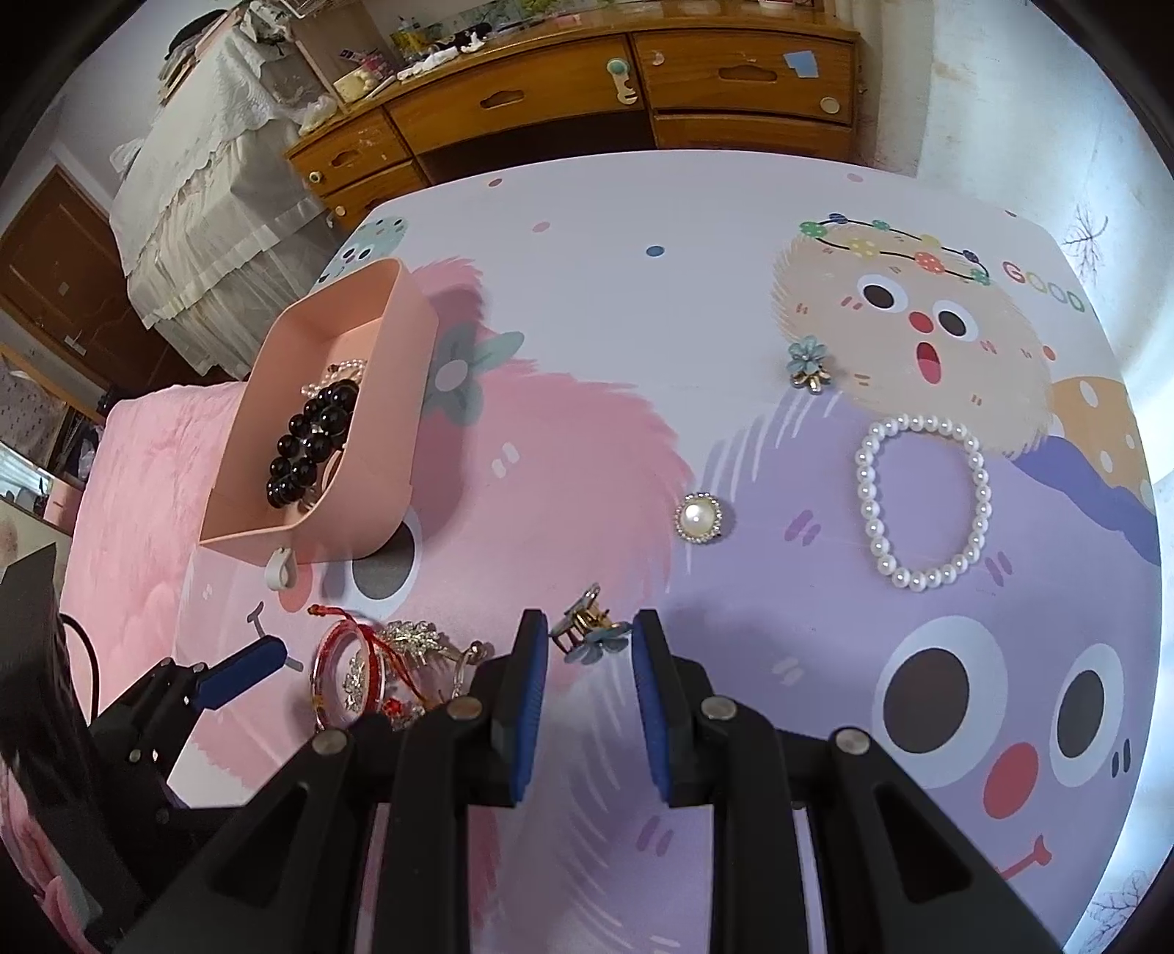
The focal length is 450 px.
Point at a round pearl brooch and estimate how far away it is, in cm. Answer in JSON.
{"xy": [701, 518], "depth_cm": 16.8}
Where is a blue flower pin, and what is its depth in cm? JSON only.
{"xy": [808, 364], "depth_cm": 17.0}
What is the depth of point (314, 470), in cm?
19.7
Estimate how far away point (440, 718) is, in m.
0.07
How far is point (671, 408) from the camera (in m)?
0.19
